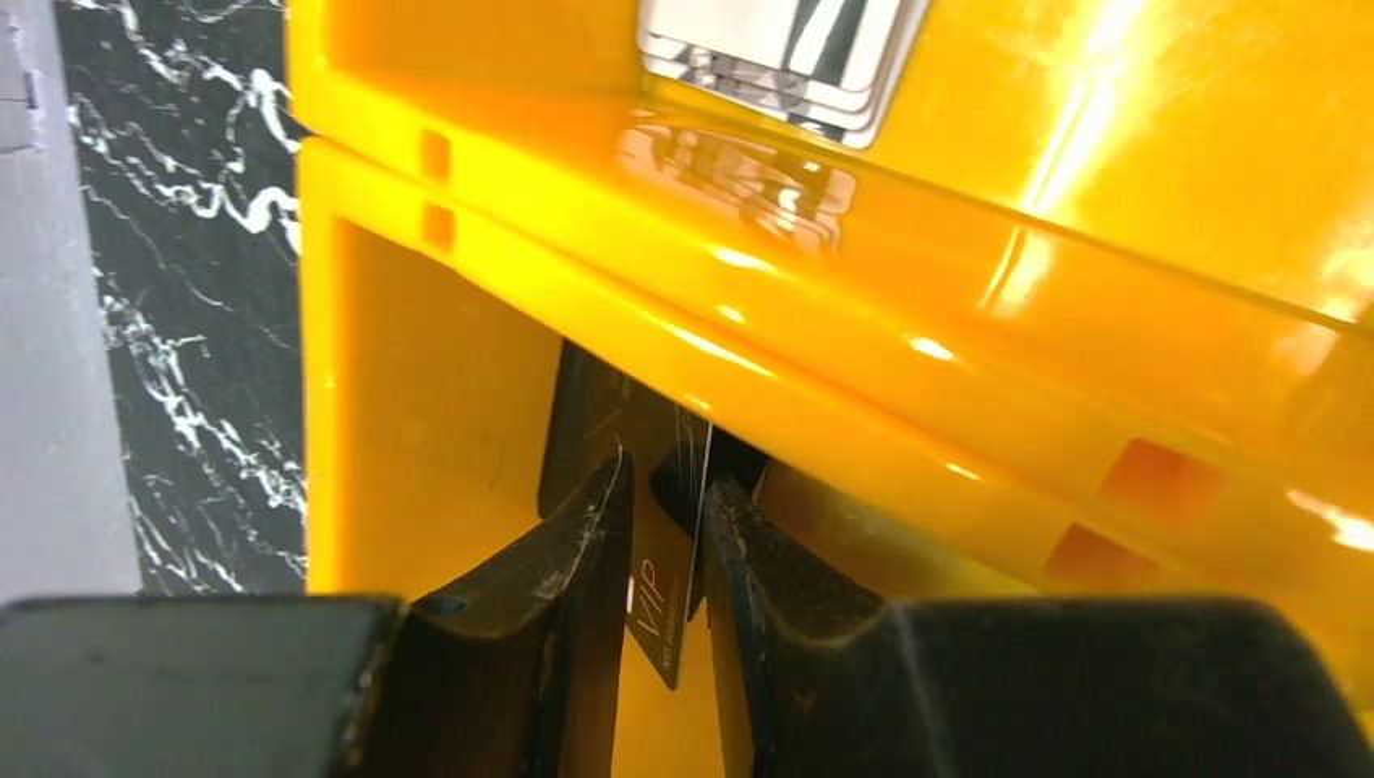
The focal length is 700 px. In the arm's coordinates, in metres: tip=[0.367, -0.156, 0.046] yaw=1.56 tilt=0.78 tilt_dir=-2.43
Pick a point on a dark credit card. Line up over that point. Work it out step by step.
Dark credit card: at (657, 608)
Spot straight below the gripper: (664, 478)
Offset right in the image ~ 0.001 m
Offset up in the image ~ -0.029 m
Image right, in the arm's axes = (cos(yaw), sin(yaw)) = (cos(1.56), sin(1.56)) = (0.011, 1.000)
Image up, in the arm's axes = (-sin(yaw), cos(yaw)) = (-1.000, 0.011)
Move = offset right * image right + offset up * image up = 0.001 * (0.011, 1.000) + (-0.029) * (-1.000, 0.011) = (0.029, 0.001) m
Target = tip + move = (0.367, -0.156) + (0.029, 0.001) = (0.396, -0.155) m
Length of the move = sqrt(0.029**2 + 0.001**2) = 0.029 m
Lined up already (within 0.02 m)? 0.029 >= 0.02, so no
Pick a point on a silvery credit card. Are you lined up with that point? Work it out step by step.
Silvery credit card: at (778, 57)
Spot straight below the gripper: (664, 478)
Offset right in the image ~ 0.013 m
Offset up in the image ~ 0.083 m
Image right, in the arm's axes = (cos(yaw), sin(yaw)) = (cos(1.56), sin(1.56)) = (0.011, 1.000)
Image up, in the arm's axes = (-sin(yaw), cos(yaw)) = (-1.000, 0.011)
Move = offset right * image right + offset up * image up = 0.013 * (0.011, 1.000) + 0.083 * (-1.000, 0.011) = (-0.083, 0.014) m
Target = tip + move = (0.367, -0.156) + (-0.083, 0.014) = (0.284, -0.142) m
Length of the move = sqrt((-0.083)**2 + 0.014**2) = 0.084 m
Lined up (within 0.02 m)? 0.084 >= 0.02, so no
